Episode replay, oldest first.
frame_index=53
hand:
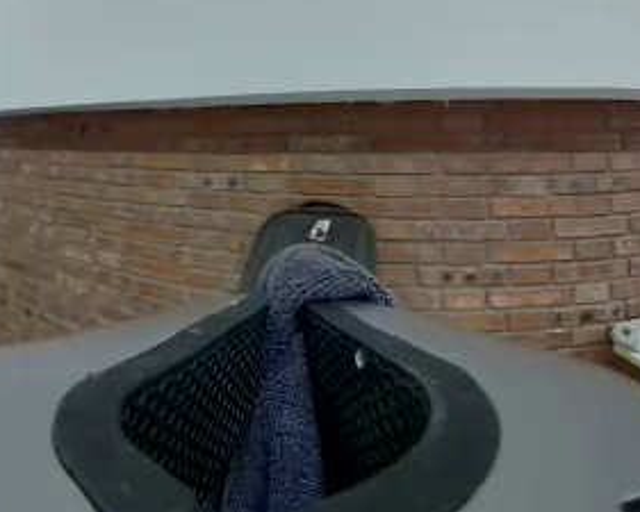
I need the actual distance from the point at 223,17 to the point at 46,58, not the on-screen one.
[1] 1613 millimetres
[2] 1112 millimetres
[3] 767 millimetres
3
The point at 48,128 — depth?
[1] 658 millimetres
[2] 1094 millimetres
2
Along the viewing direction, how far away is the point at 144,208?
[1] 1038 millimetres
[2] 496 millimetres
1
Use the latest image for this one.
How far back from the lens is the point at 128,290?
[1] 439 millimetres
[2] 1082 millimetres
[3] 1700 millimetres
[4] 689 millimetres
2
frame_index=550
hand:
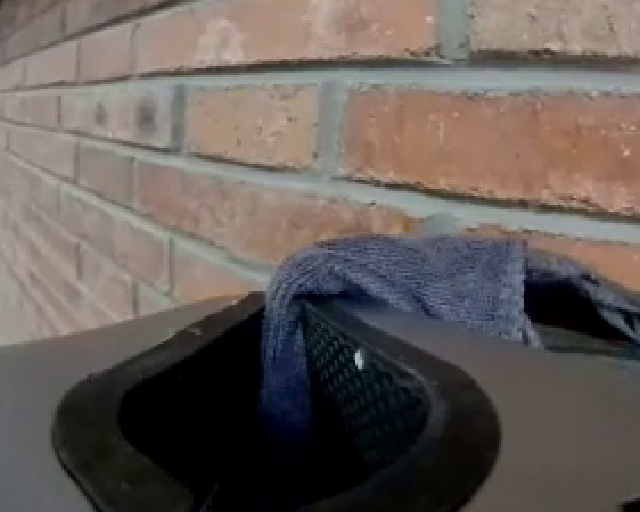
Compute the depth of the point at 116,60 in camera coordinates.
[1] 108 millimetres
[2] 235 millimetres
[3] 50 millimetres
2
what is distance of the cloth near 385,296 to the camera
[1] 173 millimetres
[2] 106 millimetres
2
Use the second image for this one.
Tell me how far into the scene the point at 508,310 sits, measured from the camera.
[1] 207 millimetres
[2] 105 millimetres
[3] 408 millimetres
2
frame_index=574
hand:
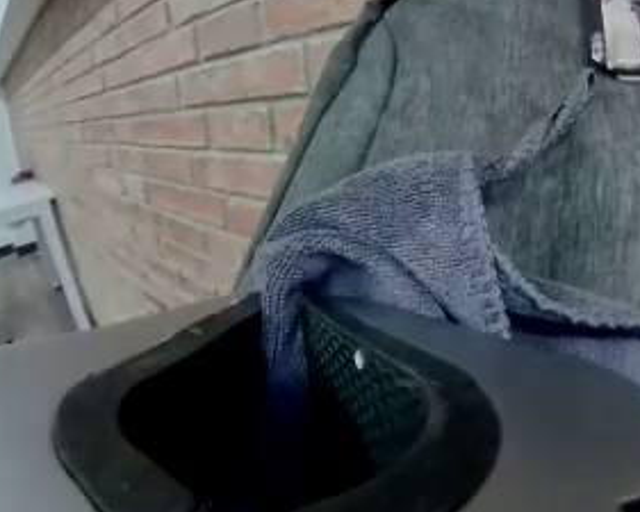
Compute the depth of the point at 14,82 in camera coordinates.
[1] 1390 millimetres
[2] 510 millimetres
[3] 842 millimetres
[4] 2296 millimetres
1
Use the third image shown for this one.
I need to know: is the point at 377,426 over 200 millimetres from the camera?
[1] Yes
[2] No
2
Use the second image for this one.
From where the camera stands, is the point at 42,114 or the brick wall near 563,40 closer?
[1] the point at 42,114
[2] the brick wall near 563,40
2
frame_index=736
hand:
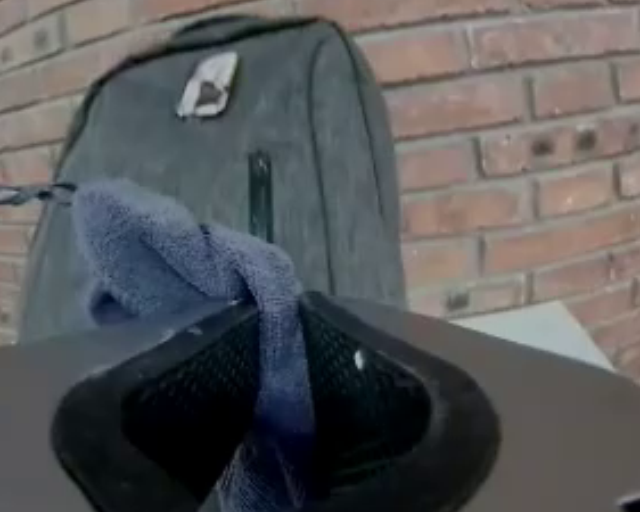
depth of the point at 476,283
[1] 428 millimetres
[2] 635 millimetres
1
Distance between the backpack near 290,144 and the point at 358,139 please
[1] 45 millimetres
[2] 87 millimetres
1
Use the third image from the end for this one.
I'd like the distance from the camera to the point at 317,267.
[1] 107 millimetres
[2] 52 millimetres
1
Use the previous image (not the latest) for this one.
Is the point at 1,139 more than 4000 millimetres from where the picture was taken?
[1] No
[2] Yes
1
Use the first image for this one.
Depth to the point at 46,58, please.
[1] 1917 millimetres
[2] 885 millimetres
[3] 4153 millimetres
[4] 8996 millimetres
2
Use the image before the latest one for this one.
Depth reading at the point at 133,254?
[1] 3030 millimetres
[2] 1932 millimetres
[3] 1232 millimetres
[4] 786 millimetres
4
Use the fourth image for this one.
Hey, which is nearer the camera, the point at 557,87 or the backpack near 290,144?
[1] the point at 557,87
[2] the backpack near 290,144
2
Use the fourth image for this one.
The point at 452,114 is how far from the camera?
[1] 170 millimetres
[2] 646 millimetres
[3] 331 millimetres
3
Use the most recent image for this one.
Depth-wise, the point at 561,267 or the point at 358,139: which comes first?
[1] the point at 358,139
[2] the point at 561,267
1
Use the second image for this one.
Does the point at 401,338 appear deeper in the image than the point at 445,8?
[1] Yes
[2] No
2
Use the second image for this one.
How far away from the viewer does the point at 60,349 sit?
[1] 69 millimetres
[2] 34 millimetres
1
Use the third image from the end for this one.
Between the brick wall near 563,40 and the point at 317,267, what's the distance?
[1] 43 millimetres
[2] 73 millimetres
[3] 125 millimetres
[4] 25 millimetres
3
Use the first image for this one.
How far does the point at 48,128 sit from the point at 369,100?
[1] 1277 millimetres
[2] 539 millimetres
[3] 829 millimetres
1
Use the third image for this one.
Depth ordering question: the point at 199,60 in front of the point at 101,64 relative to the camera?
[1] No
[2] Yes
2
